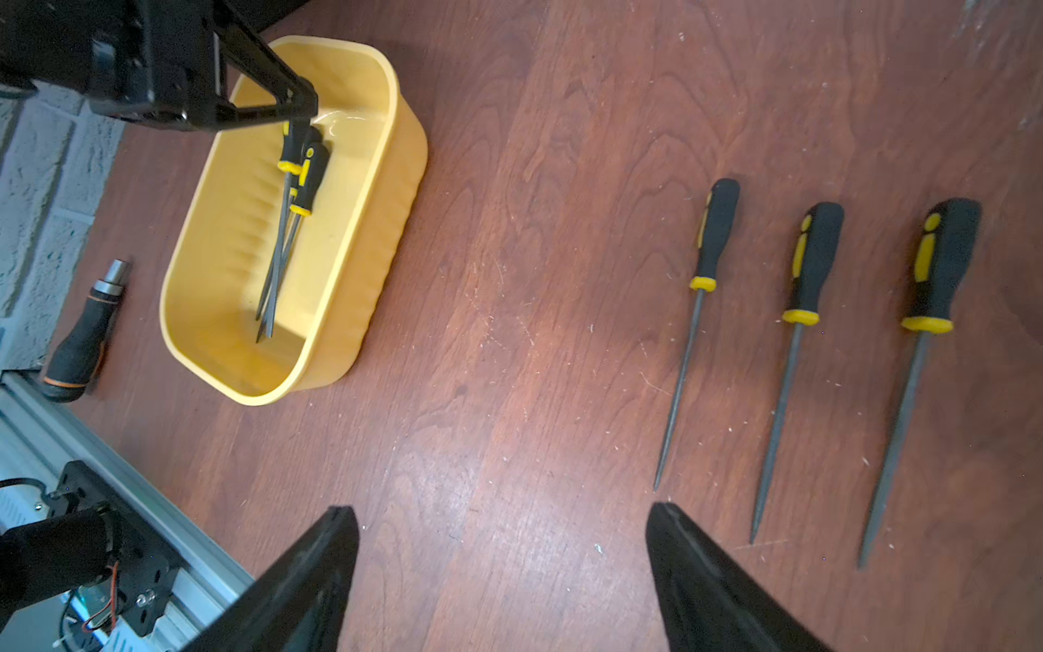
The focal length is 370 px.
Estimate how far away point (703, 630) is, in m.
0.07
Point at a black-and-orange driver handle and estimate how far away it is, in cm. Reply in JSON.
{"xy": [74, 365], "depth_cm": 39.2}
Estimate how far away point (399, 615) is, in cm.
26.1
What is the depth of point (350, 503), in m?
0.28
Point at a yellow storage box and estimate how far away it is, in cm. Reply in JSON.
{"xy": [349, 234], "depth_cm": 23.4}
